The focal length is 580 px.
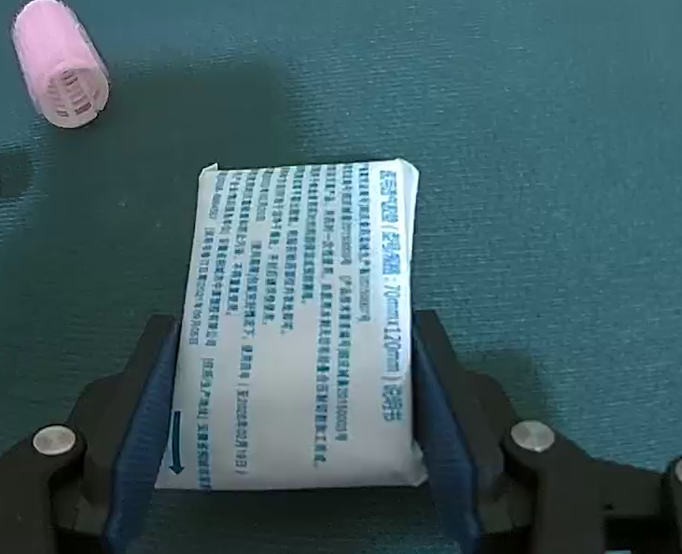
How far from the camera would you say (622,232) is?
13.6cm

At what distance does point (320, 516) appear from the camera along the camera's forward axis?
11.9 cm

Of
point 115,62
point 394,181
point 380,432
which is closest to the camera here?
point 380,432

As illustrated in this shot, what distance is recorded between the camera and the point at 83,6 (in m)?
0.239

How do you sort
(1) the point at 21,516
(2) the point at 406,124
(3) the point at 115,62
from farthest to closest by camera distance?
(3) the point at 115,62
(2) the point at 406,124
(1) the point at 21,516

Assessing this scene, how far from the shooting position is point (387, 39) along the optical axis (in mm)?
184

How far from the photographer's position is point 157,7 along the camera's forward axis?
8.73 inches

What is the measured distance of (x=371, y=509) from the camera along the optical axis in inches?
4.65

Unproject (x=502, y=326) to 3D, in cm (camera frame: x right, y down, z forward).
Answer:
(3.8, 1.3, 13.2)

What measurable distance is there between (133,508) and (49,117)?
156 mm

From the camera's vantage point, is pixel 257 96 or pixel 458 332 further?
pixel 257 96

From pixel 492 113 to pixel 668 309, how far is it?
3.04 inches

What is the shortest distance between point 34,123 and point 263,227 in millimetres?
139

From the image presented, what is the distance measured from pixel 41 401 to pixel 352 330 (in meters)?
0.093

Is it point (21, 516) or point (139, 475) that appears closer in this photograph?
point (21, 516)

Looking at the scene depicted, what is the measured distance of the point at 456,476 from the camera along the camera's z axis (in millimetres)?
83

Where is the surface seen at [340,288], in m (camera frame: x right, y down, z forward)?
(0.000, 0.002, 0.117)

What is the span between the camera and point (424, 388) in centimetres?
10.5

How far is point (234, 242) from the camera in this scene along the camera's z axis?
0.405 ft

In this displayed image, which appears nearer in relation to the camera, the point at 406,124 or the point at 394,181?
the point at 394,181

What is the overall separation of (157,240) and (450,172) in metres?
0.086

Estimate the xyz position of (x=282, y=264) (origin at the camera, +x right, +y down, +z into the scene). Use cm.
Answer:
(-1.2, -0.3, 12.0)

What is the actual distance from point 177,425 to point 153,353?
0.016 m
